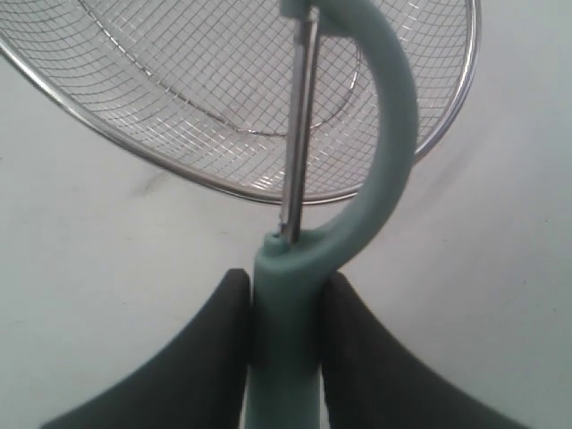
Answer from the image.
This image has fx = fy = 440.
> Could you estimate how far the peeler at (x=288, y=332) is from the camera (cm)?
10.8cm
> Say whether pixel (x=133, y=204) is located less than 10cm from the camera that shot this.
no
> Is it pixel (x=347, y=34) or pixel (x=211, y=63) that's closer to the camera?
pixel (x=347, y=34)
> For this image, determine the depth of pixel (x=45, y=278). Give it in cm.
25.7cm
